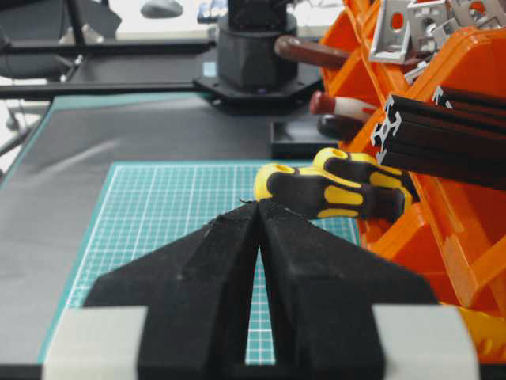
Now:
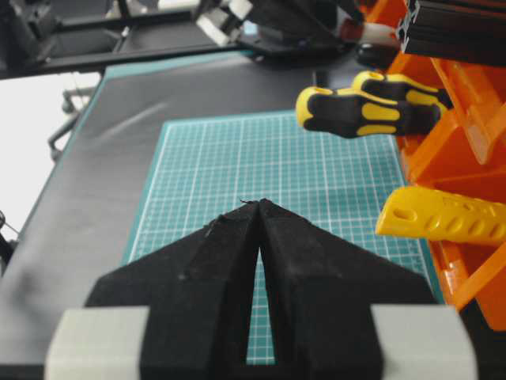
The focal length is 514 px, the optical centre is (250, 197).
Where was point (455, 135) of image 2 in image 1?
[422, 231]
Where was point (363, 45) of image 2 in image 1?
[324, 116]
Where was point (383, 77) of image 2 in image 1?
[347, 156]
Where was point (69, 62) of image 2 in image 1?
[15, 88]
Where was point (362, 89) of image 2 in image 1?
[325, 169]
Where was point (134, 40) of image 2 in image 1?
[87, 70]
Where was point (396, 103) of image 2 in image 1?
[359, 186]
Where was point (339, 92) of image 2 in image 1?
[301, 171]
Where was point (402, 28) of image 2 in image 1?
[378, 135]
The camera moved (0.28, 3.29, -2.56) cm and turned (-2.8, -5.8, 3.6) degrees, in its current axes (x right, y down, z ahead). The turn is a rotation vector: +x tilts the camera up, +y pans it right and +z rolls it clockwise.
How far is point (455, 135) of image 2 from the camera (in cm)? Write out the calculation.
Match in image 1: (422, 231)
Lens distortion: small
Without the rotation = (422, 231) rotated by (2.8, 5.8, -3.6) degrees = (483, 194)
Parallax in y = 194 - 135 = 59 px
Pixels from centre = 194 - 197 = -3 px
Depth = (focal length * move down - pixels from centre * move ahead) / parallax = (514 * 3.29 - (-3) * (-2.56)) / 59 = (1691.06 - 7.68) / 59 = 1683.38 / 59 = 28.5 cm
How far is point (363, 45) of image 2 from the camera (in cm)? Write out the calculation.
Match in image 1: (324, 116)
Lens distortion: small
Without the rotation = (324, 116) rotated by (2.8, 5.8, -3.6) degrees = (373, 82)
Parallax in y = 82 - 45 = 37 px
Pixels from centre = 82 - 197 = -115 px
Depth = (focal length * move down - pixels from centre * move ahead) / parallax = (514 * 3.29 - (-115) * (-2.56)) / 37 = (1691.06 - 294.4) / 37 = 1396.66 / 37 = 37.7 cm
